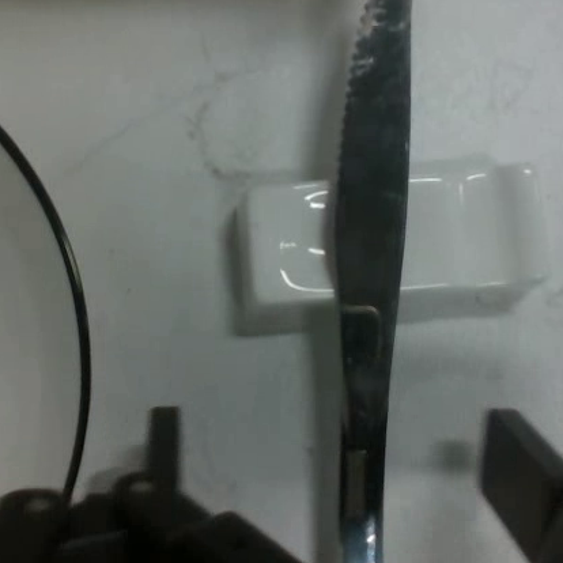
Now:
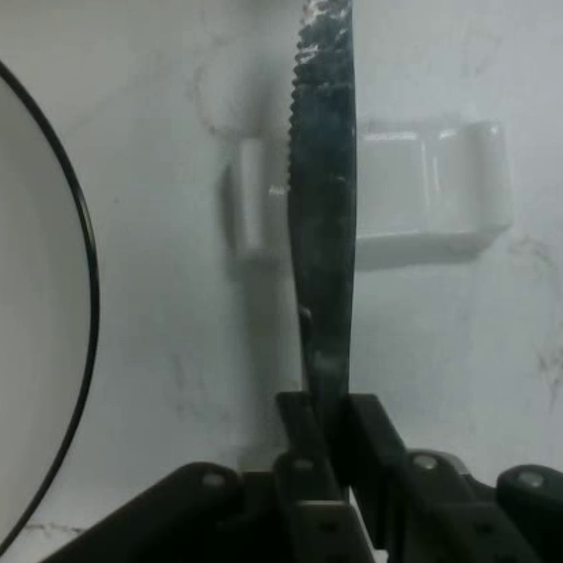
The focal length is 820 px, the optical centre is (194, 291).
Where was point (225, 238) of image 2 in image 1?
[232, 291]
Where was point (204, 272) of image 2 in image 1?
[210, 328]
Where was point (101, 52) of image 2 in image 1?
[97, 90]
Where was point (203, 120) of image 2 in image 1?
[207, 162]
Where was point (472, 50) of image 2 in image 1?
[499, 84]
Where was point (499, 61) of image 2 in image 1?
[529, 96]
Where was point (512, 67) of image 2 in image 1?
[543, 102]
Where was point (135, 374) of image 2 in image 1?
[135, 442]
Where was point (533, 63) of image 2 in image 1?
out of view
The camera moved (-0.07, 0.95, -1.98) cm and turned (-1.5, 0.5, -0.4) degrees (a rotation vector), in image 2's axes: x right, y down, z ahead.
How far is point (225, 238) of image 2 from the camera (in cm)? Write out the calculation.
In image 1: (232, 291)
Lens distortion: small
With the camera's turn undone = (232, 291) rotated by (1.5, -0.5, 0.4) degrees = (225, 270)
Parallax in y = 270 - 238 = 32 px
Pixels from centre = 270 - 291 = -21 px
Depth = (focal length * move down - pixels from centre * move ahead) / parallax = (820 * 0.95 - (-21) * (-1.98)) / 32 = (779 - 41.58) / 32 = 737.42 / 32 = 23.0 cm
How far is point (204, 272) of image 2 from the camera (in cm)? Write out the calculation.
In image 1: (210, 328)
Lens distortion: small
With the camera's turn undone = (210, 328) rotated by (1.5, -0.5, 0.4) degrees = (203, 307)
Parallax in y = 307 - 272 = 35 px
Pixels from centre = 307 - 291 = 16 px
Depth = (focal length * move down - pixels from centre * move ahead) / parallax = (820 * 0.95 - 16 * (-1.98)) / 35 = (779 - (-31.68)) / 35 = 810.68 / 35 = 23.2 cm
